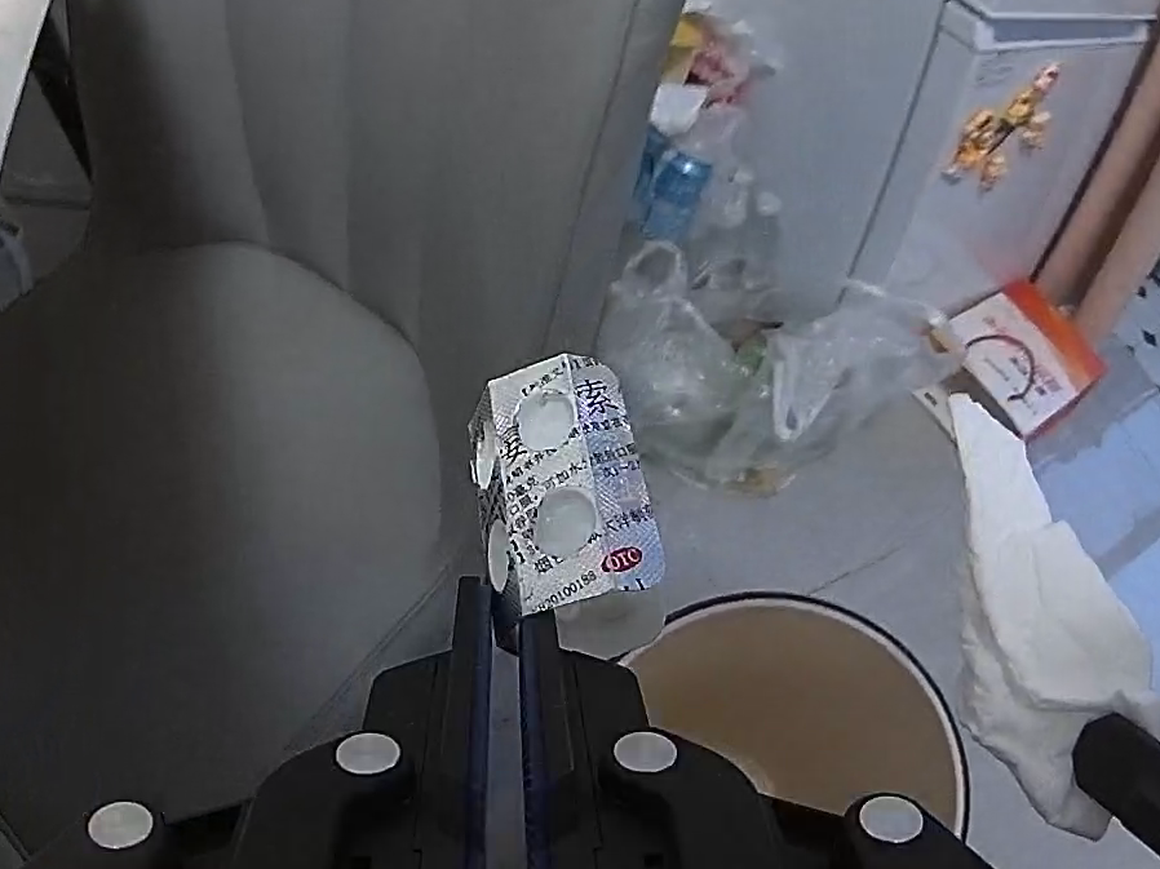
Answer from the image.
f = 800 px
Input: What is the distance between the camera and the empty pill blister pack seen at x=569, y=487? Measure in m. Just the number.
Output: 0.119
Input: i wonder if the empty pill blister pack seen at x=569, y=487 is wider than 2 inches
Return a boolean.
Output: false
